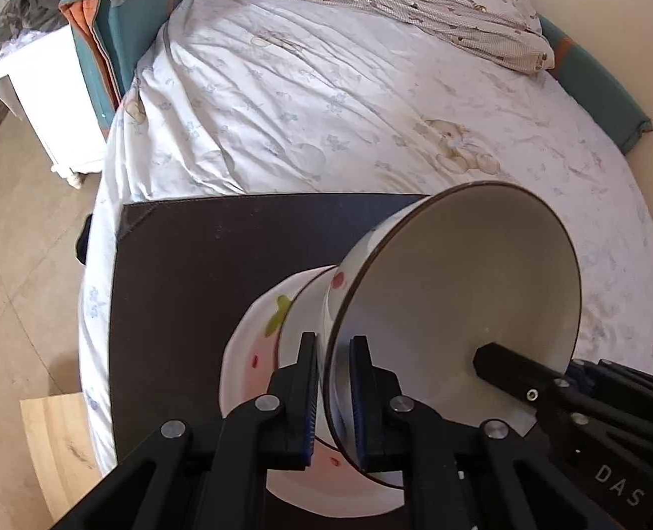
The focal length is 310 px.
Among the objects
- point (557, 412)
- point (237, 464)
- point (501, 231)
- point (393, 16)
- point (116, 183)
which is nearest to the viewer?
point (237, 464)

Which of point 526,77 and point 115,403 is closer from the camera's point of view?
point 115,403

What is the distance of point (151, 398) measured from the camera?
0.214 metres

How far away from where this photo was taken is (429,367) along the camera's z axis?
13.8 centimetres

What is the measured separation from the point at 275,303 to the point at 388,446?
0.176m

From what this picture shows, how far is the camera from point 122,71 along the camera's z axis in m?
0.328

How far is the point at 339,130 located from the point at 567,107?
92.3 centimetres

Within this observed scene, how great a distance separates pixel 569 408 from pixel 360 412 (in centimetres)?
7.7

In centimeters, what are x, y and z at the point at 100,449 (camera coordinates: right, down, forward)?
(-20.8, 16.7, 18.5)

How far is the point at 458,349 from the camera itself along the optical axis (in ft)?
0.451

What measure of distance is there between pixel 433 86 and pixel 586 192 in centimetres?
40.9

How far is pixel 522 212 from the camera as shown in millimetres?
97

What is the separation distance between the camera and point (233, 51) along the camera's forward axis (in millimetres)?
440

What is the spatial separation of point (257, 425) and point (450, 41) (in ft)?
3.405

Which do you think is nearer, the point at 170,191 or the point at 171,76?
the point at 170,191

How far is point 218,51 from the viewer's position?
1.408 feet

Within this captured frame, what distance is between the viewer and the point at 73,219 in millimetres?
731

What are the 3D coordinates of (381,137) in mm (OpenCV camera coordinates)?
(79, -185, 414)

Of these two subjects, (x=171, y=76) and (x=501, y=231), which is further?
(x=171, y=76)

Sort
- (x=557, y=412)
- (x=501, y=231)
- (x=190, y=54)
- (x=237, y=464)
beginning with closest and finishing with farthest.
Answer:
(x=237, y=464)
(x=557, y=412)
(x=501, y=231)
(x=190, y=54)

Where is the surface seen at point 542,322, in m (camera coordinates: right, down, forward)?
(0.101, 0.027, 0.117)

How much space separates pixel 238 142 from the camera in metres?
0.357

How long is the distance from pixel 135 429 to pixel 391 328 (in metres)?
0.231
